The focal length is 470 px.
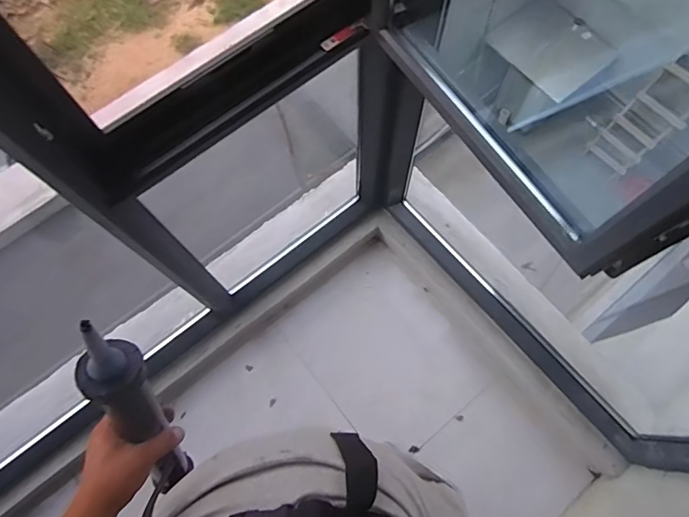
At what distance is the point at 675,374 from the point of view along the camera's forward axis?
5.444 feet

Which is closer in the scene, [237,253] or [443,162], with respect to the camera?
[237,253]

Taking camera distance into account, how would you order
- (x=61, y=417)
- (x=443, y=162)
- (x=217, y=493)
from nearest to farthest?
(x=217, y=493) → (x=61, y=417) → (x=443, y=162)

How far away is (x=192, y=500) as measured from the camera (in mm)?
448

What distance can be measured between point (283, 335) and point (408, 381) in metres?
0.462

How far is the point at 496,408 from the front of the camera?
1.566m

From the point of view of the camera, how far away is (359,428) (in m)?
1.597

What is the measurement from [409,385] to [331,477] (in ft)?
3.975

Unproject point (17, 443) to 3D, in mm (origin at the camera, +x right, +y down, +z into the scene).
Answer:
(-1045, 590, 1501)

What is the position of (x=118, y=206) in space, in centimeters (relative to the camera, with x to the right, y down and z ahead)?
(-39.1, -8.9, 81.1)

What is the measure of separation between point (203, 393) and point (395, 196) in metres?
0.935

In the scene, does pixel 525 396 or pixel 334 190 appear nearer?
pixel 525 396

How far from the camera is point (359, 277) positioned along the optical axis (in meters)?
1.688

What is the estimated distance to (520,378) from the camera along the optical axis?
1.568m

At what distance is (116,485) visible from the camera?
0.564 metres

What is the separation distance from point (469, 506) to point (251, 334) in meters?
0.914

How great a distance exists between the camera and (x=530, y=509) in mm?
1497

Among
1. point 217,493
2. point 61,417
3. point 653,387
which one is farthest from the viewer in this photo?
point 653,387

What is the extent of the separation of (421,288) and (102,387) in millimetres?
1293

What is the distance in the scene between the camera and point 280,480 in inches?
17.61

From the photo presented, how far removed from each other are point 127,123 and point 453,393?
50.21 inches

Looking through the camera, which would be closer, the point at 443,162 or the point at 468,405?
the point at 468,405

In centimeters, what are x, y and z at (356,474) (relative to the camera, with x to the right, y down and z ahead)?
(1.1, 19.6, 42.7)
